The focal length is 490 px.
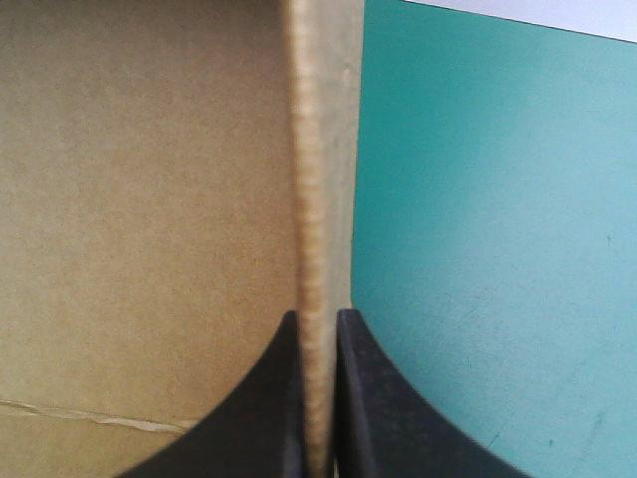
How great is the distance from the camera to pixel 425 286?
0.435 meters

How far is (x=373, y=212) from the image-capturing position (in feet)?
1.570

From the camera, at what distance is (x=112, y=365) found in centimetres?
19.9

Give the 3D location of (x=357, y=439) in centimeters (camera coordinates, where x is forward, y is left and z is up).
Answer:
(7.0, -0.6, -3.2)

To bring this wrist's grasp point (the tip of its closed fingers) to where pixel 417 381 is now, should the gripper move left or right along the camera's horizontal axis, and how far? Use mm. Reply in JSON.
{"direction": "right", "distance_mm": 80}

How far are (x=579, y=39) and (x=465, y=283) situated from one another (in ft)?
0.932

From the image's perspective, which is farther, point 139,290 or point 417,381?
point 417,381

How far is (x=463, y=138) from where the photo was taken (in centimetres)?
48.9

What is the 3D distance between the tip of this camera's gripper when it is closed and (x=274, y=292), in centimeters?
6.3

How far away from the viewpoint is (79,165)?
0.178 m

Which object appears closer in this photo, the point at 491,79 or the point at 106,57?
the point at 106,57

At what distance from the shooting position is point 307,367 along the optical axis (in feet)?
0.298

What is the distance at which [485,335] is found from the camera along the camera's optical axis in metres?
0.403

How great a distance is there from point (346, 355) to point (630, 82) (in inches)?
19.48

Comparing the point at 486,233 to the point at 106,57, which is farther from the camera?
the point at 486,233

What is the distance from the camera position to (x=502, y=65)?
51.3cm

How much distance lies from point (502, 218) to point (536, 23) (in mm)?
233

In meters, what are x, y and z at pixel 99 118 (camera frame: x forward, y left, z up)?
(0.172, 0.076, 0.034)

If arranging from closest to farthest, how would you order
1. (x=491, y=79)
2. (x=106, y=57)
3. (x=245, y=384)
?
(x=245, y=384) < (x=106, y=57) < (x=491, y=79)

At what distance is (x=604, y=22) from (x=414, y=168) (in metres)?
0.247

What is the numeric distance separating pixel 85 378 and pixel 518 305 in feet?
1.084

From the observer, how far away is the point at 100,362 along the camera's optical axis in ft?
0.655

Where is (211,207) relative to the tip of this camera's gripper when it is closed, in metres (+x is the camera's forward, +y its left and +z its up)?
(0.054, 0.039, 0.035)

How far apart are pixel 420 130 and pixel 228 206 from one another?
36.7 cm

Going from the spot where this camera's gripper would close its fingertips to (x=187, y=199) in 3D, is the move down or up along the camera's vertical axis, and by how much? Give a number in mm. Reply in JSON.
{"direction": "up", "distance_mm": 38}

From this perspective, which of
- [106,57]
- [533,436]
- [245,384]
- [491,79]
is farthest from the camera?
[491,79]

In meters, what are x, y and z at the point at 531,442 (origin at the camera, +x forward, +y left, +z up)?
(0.361, -0.156, -0.165)
